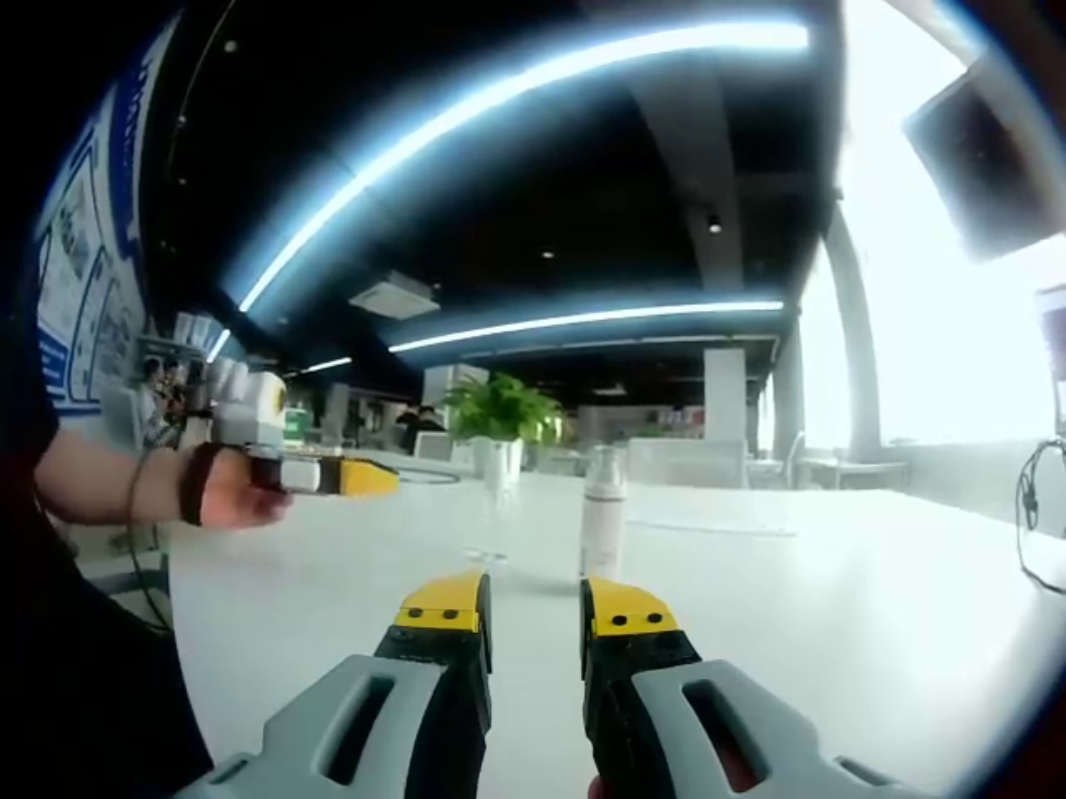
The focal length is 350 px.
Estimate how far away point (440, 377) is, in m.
5.513
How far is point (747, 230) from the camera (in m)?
2.562
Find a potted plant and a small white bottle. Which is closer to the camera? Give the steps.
Potted plant: at (502, 415), depth ≈ 97.7 cm
Small white bottle: at (605, 478), depth ≈ 27.2 cm
Depths: 27.2 < 97.7
Closer: small white bottle
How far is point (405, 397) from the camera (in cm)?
530.6
